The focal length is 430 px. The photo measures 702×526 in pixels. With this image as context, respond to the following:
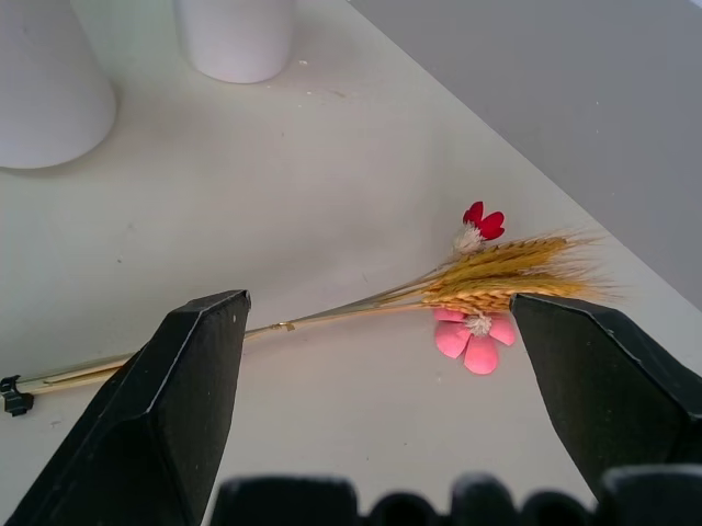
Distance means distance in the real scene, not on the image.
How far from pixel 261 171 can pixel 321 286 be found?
0.286 feet

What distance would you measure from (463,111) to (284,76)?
0.483 ft

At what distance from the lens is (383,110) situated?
33.1 cm

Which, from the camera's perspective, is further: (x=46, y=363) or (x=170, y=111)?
(x=170, y=111)

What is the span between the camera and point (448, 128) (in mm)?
340

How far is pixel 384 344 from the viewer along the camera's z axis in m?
0.234

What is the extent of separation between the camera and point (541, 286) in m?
0.235

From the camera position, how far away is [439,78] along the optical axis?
36.7 cm

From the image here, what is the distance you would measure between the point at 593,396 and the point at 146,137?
0.887 feet

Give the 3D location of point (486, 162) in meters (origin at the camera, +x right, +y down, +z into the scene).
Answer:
(0.109, -0.077, 0.331)

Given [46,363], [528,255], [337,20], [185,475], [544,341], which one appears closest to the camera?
[185,475]

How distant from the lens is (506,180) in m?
0.326

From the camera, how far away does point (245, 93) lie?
302mm

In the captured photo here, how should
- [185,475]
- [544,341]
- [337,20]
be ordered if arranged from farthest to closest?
1. [337,20]
2. [544,341]
3. [185,475]

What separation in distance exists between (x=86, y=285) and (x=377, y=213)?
0.169m

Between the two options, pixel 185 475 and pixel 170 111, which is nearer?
pixel 185 475

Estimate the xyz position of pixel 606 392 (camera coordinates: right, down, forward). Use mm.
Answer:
(43, 21, 70)

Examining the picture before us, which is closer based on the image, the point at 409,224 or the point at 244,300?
the point at 244,300

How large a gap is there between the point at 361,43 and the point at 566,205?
0.702 feet

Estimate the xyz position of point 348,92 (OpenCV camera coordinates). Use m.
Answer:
(0.002, -0.131, 0.331)

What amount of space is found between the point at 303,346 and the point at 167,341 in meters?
0.156

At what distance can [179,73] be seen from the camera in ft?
0.971

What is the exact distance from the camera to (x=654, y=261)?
12.74 inches
